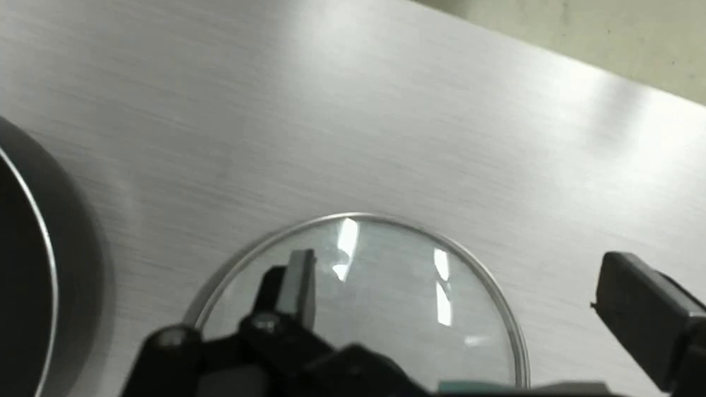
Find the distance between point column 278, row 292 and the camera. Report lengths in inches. 5.3 in
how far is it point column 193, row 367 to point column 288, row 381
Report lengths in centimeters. 1.8 cm
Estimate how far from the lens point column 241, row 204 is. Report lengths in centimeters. 36.8 cm
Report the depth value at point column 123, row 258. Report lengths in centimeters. 35.7 cm
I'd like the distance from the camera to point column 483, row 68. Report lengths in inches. 15.6 in
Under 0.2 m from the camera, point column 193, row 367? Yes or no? Yes
